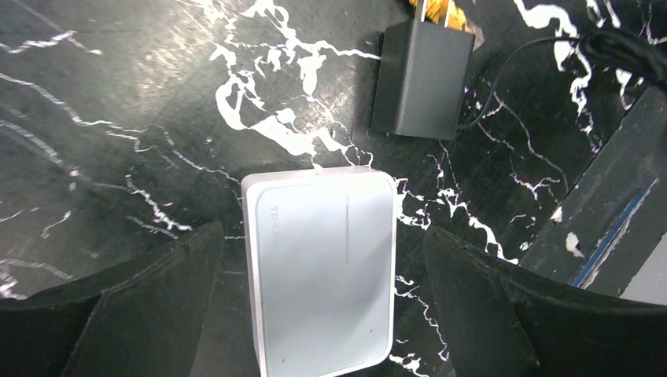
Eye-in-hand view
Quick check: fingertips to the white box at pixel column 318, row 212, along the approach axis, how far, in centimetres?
0.6 centimetres
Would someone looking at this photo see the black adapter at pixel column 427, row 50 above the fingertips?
yes
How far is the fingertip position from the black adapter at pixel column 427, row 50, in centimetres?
9.2 centimetres
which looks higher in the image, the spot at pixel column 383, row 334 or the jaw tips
the jaw tips
